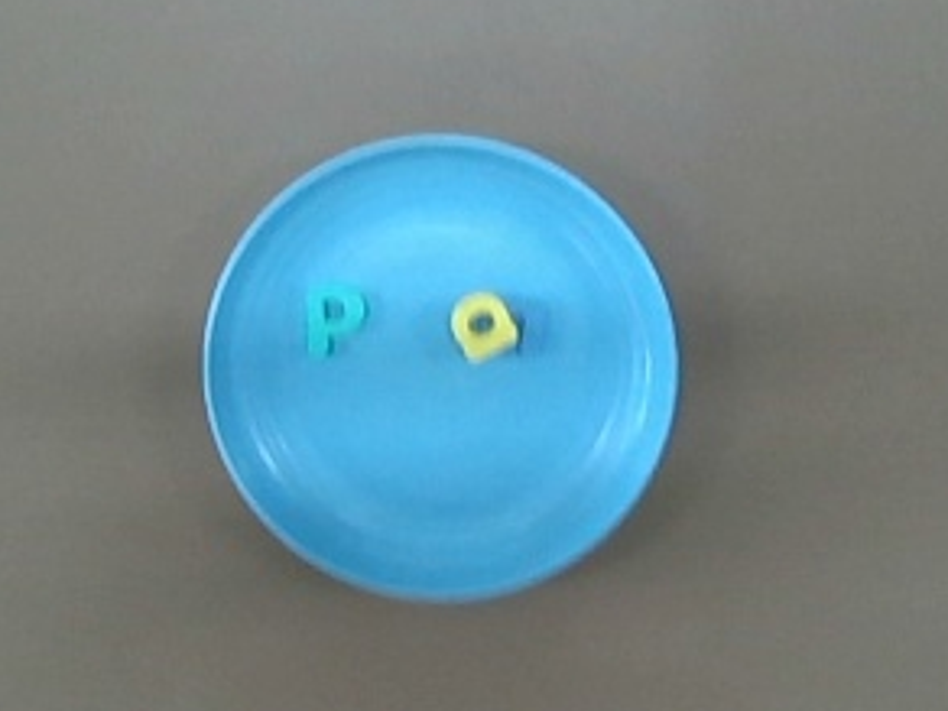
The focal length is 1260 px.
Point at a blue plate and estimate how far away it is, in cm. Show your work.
Location: (430, 472)
Endpoints: (206, 368), (676, 368)
Apparent size = 676 - 206 = 470 px
True size ≈ 19.6 cm
Depth = focal length · true size / apparent size = 1260 · 19.6 / 470 = 52.5 cm
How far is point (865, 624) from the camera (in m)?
0.563
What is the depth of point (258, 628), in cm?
57.2
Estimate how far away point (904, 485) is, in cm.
55.2
